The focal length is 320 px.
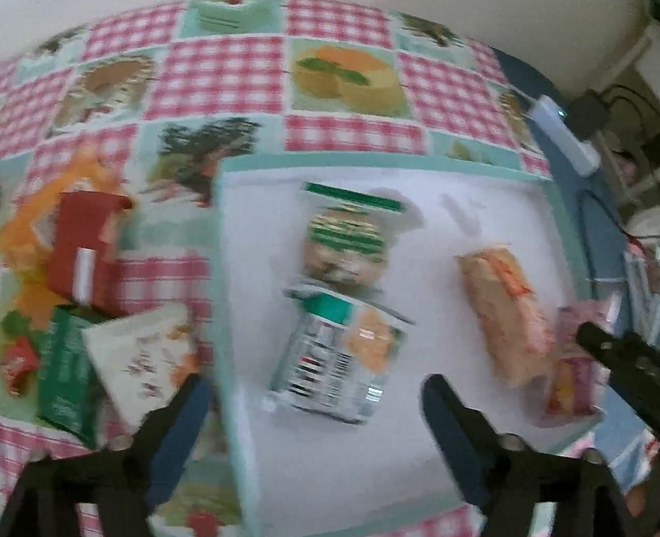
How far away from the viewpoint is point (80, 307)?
0.144m

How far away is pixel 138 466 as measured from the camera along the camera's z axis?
0.056 m

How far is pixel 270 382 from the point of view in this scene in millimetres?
172

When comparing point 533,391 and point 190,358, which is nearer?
point 190,358

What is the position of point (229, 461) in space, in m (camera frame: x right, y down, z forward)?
(-0.058, 0.112, 0.155)

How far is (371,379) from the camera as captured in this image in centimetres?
15.8

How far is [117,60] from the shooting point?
231 millimetres

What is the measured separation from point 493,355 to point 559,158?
293 millimetres

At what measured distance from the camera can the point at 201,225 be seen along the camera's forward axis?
198 mm

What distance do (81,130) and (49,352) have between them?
0.658ft

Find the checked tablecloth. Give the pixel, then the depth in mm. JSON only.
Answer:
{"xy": [221, 76], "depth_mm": 243}

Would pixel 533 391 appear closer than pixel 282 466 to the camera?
No

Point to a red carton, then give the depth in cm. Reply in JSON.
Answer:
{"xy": [81, 248], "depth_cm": 14.0}

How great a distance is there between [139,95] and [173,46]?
0.262 feet

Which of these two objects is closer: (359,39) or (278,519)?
(278,519)

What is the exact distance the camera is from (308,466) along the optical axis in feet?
0.528

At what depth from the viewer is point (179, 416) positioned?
7.5cm

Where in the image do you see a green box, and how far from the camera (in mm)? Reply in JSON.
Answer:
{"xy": [65, 372], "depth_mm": 128}

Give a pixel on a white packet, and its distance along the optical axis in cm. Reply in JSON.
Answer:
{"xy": [143, 352], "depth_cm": 14.6}

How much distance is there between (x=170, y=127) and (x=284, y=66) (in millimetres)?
124

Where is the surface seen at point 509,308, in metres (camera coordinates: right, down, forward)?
(0.113, 0.023, 0.177)
